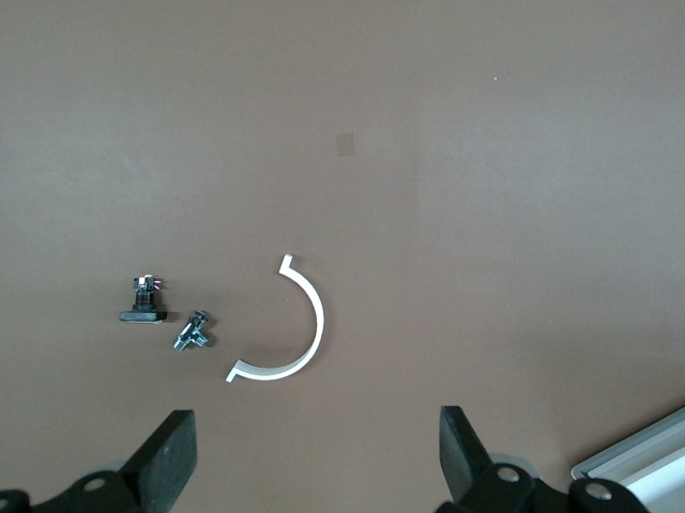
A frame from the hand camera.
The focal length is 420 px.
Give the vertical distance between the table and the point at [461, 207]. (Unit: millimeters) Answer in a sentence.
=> It's 0 mm up.
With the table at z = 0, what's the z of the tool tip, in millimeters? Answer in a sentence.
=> The tips are 408 mm up.
